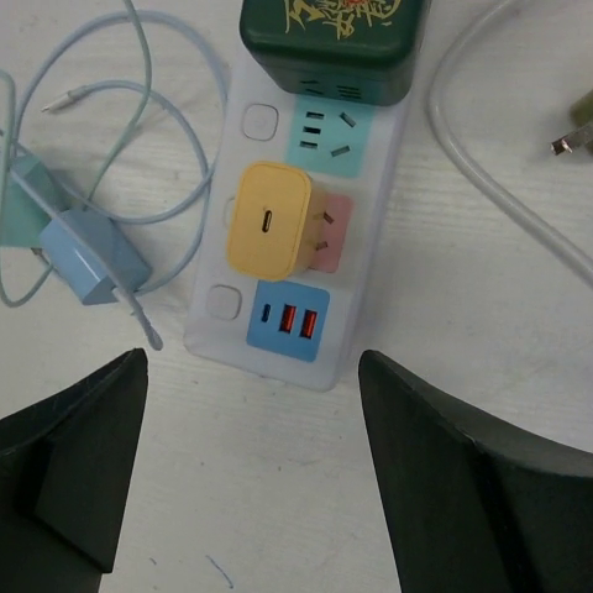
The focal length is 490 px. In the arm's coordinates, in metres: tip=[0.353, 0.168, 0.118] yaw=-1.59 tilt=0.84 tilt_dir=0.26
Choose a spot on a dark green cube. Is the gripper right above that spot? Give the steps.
Dark green cube: pixel (334, 43)
Spot straight below the gripper: (303, 331)
Offset right in the image ~ 0.023 m
Offset up in the image ~ 0.096 m
Image right, in the arm's axes = (cos(yaw), sin(yaw)) = (cos(-1.59), sin(-1.59)) = (-0.019, -1.000)
Image up, in the arm's axes = (-sin(yaw), cos(yaw)) = (1.000, -0.019)
Move = offset right * image right + offset up * image up = 0.023 * (-0.019, -1.000) + 0.096 * (1.000, -0.019) = (0.096, -0.025) m
Goal = tip + move = (0.353, 0.168) + (0.096, -0.025) = (0.449, 0.143) m
Distance to move = sqrt(0.096**2 + (-0.025)**2) = 0.099 m
Lined up (within 0.02 m)? 0.099 >= 0.02, so no
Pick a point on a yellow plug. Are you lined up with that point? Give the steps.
Yellow plug: pixel (271, 220)
Spot straight below the gripper: (303, 331)
Offset right in the image ~ -0.003 m
Offset up in the image ~ 0.047 m
Image right, in the arm's axes = (cos(yaw), sin(yaw)) = (cos(-1.59), sin(-1.59)) = (-0.019, -1.000)
Image up, in the arm's axes = (-sin(yaw), cos(yaw)) = (1.000, -0.019)
Move = offset right * image right + offset up * image up = -0.003 * (-0.019, -1.000) + 0.047 * (1.000, -0.019) = (0.047, 0.002) m
Goal = tip + move = (0.353, 0.168) + (0.047, 0.002) = (0.400, 0.170) m
Distance to move = sqrt(0.047**2 + 0.002**2) = 0.047 m
Lined up (within 0.02 m)? 0.047 >= 0.02, so no
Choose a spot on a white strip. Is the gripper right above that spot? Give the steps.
White strip: pixel (368, 185)
Spot straight below the gripper: (303, 331)
Offset right in the image ~ 0.029 m
Offset up in the image ~ 0.064 m
Image right, in the arm's axes = (cos(yaw), sin(yaw)) = (cos(-1.59), sin(-1.59)) = (-0.019, -1.000)
Image up, in the arm's axes = (-sin(yaw), cos(yaw)) = (1.000, -0.019)
Move = offset right * image right + offset up * image up = 0.029 * (-0.019, -1.000) + 0.064 * (1.000, -0.019) = (0.063, -0.030) m
Goal = tip + move = (0.353, 0.168) + (0.063, -0.030) = (0.416, 0.138) m
Distance to move = sqrt(0.063**2 + (-0.030)**2) = 0.070 m
Lined up (within 0.02 m)? 0.070 >= 0.02, so no
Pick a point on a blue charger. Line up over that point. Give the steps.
Blue charger: pixel (92, 261)
Spot straight below the gripper: (303, 331)
Offset right in the image ~ -0.108 m
Offset up in the image ~ 0.033 m
Image right, in the arm's axes = (cos(yaw), sin(yaw)) = (cos(-1.59), sin(-1.59)) = (-0.019, -1.000)
Image up, in the arm's axes = (-sin(yaw), cos(yaw)) = (1.000, -0.019)
Move = offset right * image right + offset up * image up = -0.108 * (-0.019, -1.000) + 0.033 * (1.000, -0.019) = (0.035, 0.107) m
Goal = tip + move = (0.353, 0.168) + (0.035, 0.107) = (0.388, 0.275) m
Distance to move = sqrt(0.035**2 + 0.107**2) = 0.113 m
Lined up before moving (within 0.02 m)? 0.113 >= 0.02, so no
